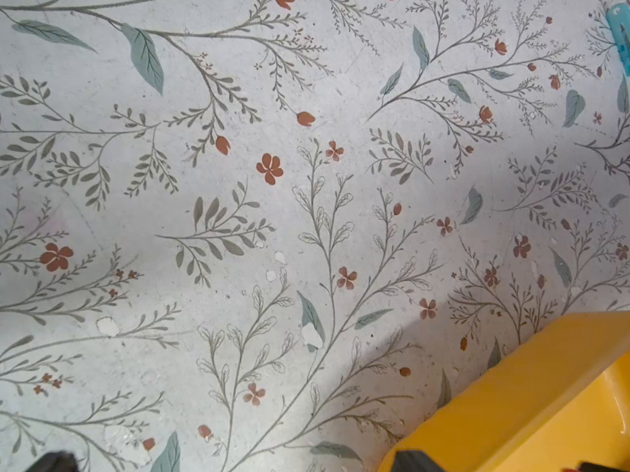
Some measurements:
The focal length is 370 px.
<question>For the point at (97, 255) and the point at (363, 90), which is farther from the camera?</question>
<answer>The point at (363, 90).</answer>
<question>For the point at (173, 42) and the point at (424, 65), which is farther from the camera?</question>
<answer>The point at (424, 65).</answer>
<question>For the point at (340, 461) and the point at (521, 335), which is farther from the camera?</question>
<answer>The point at (521, 335).</answer>
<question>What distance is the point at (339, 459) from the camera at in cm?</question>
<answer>22.2 centimeters.</answer>
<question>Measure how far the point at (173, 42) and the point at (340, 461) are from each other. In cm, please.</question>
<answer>25.7 centimeters.</answer>
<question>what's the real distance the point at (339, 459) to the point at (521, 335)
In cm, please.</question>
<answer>16.3 centimeters.</answer>
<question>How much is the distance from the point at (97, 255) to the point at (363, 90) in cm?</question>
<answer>19.8 centimeters.</answer>
